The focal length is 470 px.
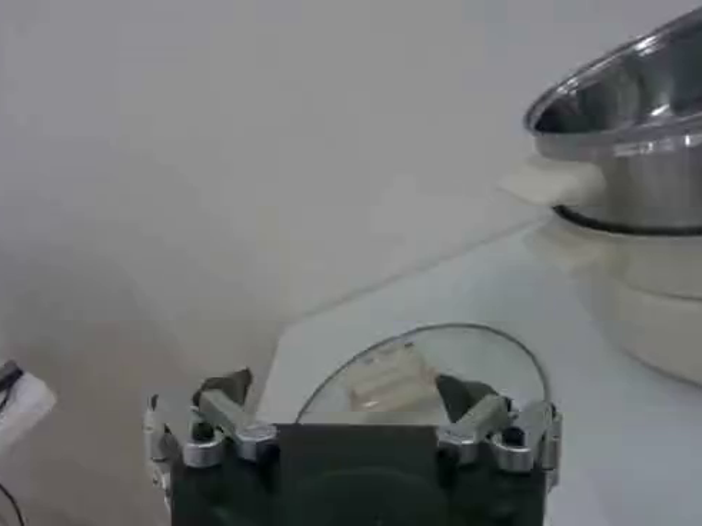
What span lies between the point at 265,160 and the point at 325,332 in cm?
28.0

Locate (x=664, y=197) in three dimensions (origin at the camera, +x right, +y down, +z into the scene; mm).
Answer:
(187, -39, 294)

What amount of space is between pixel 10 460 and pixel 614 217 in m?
1.282

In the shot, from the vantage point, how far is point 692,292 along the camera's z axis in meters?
0.324

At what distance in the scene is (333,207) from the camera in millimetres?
732

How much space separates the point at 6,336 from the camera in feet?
2.855

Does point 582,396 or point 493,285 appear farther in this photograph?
point 493,285

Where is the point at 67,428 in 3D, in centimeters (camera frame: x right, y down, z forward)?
(-60.8, 35.5, 96.9)

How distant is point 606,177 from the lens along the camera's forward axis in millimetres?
314

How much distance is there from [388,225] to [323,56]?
261 mm

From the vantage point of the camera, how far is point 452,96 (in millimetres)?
657

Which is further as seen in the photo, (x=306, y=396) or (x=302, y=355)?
(x=302, y=355)

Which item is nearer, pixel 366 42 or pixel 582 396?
pixel 582 396

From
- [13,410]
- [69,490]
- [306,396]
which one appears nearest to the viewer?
[13,410]

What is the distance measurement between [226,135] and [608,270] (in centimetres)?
53.8

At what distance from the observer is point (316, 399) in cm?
59.3

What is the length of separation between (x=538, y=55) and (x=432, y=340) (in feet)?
1.303

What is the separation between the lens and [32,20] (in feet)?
2.088

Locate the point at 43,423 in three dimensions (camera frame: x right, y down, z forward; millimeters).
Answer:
(-660, 346, 966)

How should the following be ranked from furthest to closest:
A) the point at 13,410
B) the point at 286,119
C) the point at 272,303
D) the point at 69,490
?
the point at 69,490
the point at 272,303
the point at 286,119
the point at 13,410

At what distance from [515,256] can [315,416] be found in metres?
0.351

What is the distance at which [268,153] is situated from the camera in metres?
0.701

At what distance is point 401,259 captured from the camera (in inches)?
30.04
